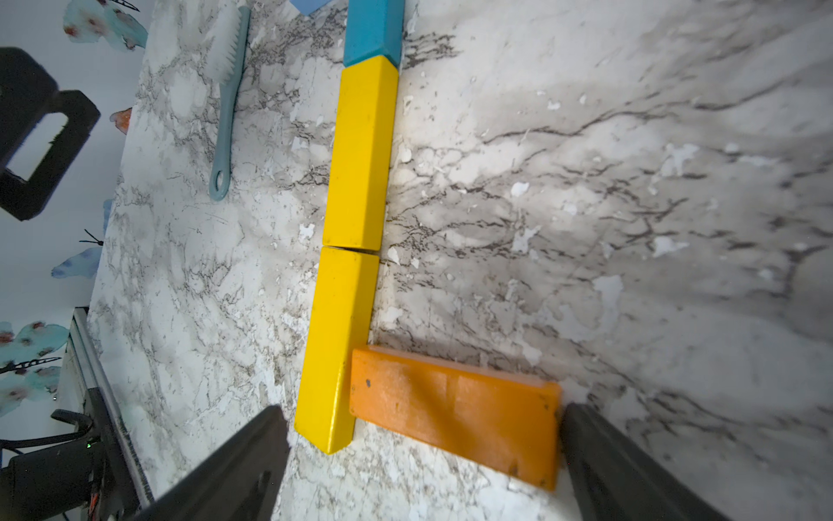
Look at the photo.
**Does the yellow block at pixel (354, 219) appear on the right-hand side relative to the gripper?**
No

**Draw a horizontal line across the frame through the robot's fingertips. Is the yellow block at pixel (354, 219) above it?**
Yes.

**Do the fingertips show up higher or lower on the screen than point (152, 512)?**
In the image, the fingertips appear higher than point (152, 512).

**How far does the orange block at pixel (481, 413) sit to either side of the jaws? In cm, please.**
Close to 2.2 centimeters right.

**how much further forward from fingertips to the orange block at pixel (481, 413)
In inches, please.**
0.3 inches forward.

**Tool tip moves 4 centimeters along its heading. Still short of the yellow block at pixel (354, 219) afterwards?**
Yes

